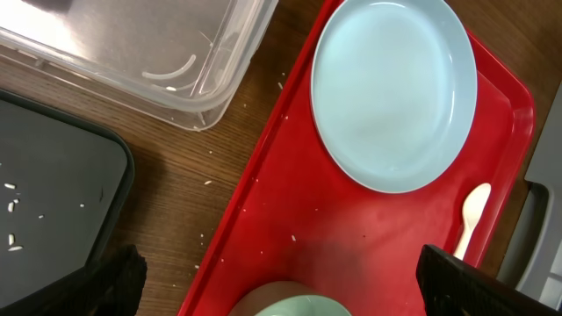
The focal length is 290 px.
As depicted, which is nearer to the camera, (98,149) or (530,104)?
(98,149)

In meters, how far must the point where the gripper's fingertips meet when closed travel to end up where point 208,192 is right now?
0.143

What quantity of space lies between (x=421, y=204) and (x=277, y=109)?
7.46 inches

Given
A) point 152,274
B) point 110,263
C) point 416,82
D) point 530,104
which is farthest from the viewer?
point 530,104

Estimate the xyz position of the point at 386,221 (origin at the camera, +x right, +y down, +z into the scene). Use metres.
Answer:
(0.107, 0.064, 0.289)

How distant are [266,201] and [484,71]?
0.922ft

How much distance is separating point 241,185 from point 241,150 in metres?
0.028

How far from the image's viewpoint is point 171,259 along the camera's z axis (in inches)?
8.70

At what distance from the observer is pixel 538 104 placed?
1.180 feet

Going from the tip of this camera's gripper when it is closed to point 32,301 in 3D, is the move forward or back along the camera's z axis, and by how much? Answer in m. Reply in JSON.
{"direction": "back", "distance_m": 0.036}

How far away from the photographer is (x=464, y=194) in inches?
12.78

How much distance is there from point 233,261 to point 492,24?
373mm

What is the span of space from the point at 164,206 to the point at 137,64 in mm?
105

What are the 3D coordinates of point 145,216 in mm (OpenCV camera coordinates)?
(-101, 43, 211)

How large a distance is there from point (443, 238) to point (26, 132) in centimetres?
38.8

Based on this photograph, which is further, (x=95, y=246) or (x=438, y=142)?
(x=438, y=142)

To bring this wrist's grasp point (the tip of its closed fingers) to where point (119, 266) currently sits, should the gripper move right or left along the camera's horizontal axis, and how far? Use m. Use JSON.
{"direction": "left", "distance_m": 0.046}

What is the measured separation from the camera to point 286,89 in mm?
237

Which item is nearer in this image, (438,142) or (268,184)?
(268,184)

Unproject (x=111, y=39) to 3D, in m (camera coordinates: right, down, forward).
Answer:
(-0.116, -0.081, 0.192)

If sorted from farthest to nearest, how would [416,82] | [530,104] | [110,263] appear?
[530,104], [416,82], [110,263]

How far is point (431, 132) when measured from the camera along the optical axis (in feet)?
0.959

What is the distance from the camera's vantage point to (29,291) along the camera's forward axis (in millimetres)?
187

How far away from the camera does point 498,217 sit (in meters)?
0.330

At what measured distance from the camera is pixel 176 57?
0.207m

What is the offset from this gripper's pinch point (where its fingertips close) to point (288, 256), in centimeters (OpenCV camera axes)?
(0.7, 5.3, 15.8)

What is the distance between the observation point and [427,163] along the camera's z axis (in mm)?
286
